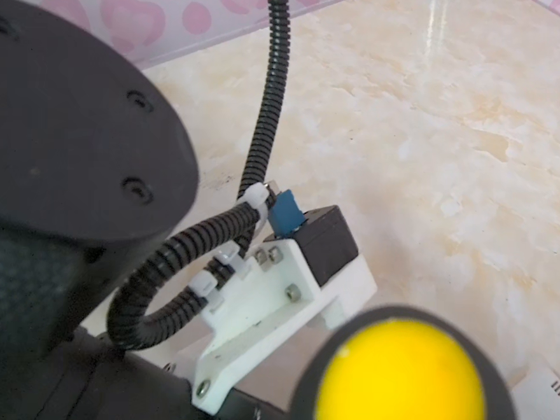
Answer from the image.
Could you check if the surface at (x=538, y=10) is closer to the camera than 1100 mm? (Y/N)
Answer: Y.
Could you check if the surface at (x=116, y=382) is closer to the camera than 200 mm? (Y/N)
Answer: Y.
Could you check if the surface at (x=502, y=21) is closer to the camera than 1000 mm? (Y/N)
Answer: Y.
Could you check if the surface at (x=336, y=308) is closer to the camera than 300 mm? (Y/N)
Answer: Y.
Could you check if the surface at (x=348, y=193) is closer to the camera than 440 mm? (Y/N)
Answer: Y.
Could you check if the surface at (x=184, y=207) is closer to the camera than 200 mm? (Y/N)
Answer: Y.
